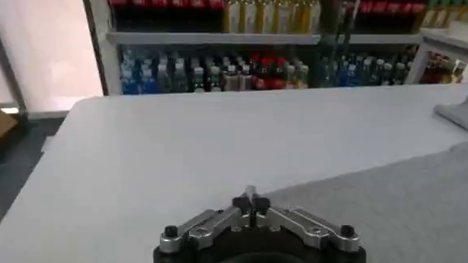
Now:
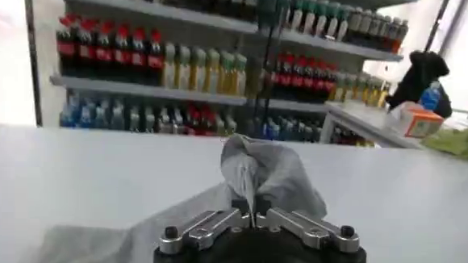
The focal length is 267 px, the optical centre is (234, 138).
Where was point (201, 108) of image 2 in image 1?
[268, 54]
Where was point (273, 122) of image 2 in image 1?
[348, 61]
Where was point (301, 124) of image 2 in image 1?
[379, 61]
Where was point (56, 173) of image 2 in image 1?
[232, 160]
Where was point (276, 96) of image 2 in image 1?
[356, 29]
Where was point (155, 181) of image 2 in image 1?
[360, 160]
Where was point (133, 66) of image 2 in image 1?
[193, 9]
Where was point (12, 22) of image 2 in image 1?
out of view
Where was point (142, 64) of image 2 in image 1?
[203, 5]
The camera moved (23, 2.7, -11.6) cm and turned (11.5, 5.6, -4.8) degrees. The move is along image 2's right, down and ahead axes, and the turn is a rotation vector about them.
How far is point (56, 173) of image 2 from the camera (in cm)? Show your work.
Match in image 1: (232, 160)
Lens distortion: small
Without the rotation = (232, 160) rotated by (-11.5, -5.6, 4.8) degrees = (201, 215)
Disparity in x = 201 - 56 = 145 px
Pixels from centre = 201 - 234 = -33 px
Depth = (focal length * move right - pixels from centre * move ahead) / disparity = (267 * 23 - (-33) * (-11.6)) / 145 = (6141 - 382.8) / 145 = 5758.2 / 145 = 39.7 cm
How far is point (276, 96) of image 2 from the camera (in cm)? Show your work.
Match in image 1: (356, 29)
Lens distortion: small
Without the rotation = (356, 29) rotated by (-11.5, -5.6, 4.8) degrees = (326, 99)
Disparity in x = 326 - 276 = 50 px
Pixels from centre = 326 - 234 = 92 px
Depth = (focal length * move right - pixels from centre * move ahead) / disparity = (267 * 23 - 92 * (-11.6)) / 50 = (6141 - (-1067.2)) / 50 = 7208.2 / 50 = 144.2 cm
